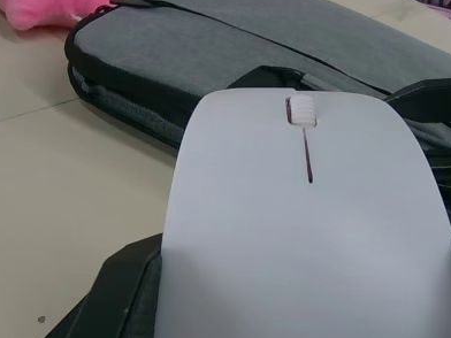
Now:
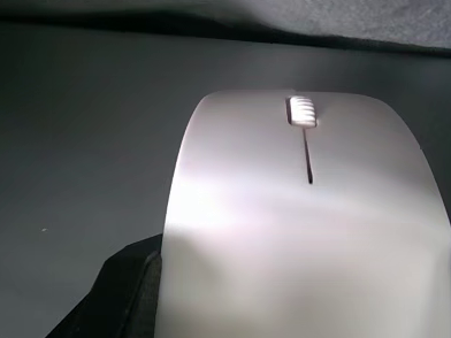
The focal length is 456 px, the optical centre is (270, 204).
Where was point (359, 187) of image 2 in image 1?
moved
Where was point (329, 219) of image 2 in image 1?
moved
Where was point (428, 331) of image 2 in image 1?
moved
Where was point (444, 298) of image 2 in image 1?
moved
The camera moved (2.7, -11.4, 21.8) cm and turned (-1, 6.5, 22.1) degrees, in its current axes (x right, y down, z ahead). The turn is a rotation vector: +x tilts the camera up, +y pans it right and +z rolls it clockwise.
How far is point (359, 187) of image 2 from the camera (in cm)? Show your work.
Same point in image 1: it moved, so can't triangulate
Estimated depth ≈ 8.5 cm
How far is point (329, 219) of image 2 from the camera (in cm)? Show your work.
Same point in image 1: it moved, so can't triangulate
Estimated depth ≈ 8.1 cm
